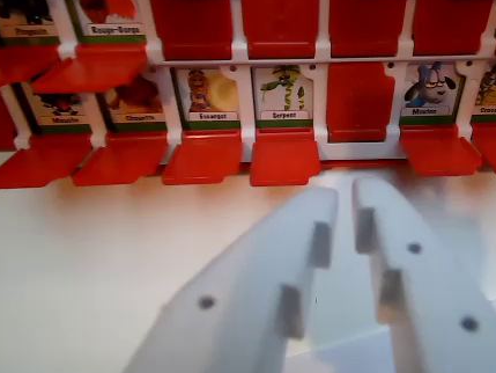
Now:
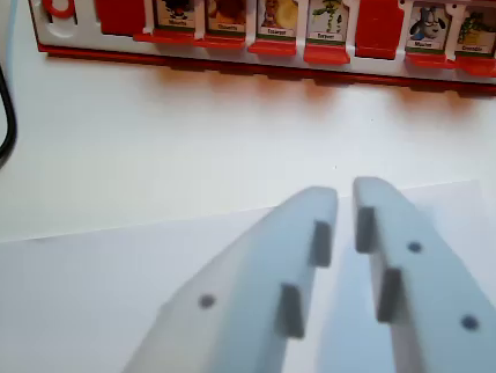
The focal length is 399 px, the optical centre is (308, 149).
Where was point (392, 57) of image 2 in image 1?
[382, 138]
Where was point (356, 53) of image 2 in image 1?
[330, 139]
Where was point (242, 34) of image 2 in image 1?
[162, 126]
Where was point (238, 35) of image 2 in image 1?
[158, 127]
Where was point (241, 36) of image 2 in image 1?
[161, 130]
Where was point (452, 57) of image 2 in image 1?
[467, 131]
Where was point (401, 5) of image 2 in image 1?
[390, 69]
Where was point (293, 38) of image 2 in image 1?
[237, 126]
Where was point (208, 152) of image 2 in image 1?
[137, 304]
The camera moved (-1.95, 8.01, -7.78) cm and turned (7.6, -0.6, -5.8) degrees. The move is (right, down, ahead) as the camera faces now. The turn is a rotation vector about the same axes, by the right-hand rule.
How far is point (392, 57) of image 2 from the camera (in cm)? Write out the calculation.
Match in image 1: (382, 138)
Lens distortion: small
With the camera's turn undone = (382, 138) rotated by (-7.6, 0.6, 5.8) degrees = (385, 199)
Shift in y = 199 − 57 = 142 px
Pixels from centre = 199 − 149 = 50 px
Depth = (focal length × move down − pixels from centre × move ahead) / shift = (399 × 8.01 − 50 × (-7.78)) / 142 = (3195.99 − (-389)) / 142 = 3584.99 / 142 = 25.2 cm
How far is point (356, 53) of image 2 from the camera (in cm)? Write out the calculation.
Match in image 1: (330, 139)
Lens distortion: small
With the camera's turn undone = (330, 139) rotated by (-7.6, 0.6, 5.8) degrees = (333, 195)
Shift in y = 195 − 53 = 142 px
Pixels from centre = 195 − 149 = 46 px
Depth = (focal length × move down − pixels from centre × move ahead) / shift = (399 × 8.01 − 46 × (-7.78)) / 142 = (3195.99 − (-357.88)) / 142 = 3553.87 / 142 = 25.0 cm
